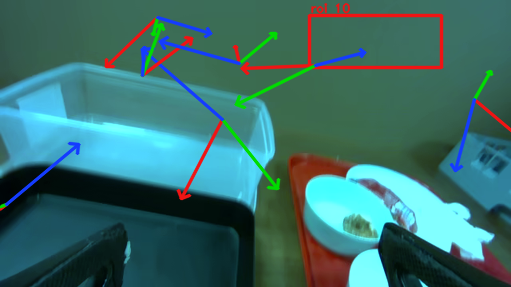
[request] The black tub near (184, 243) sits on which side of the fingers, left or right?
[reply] left
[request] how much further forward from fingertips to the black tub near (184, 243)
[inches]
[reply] 5.5in
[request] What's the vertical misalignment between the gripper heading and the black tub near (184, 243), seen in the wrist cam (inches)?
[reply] 6.1in down
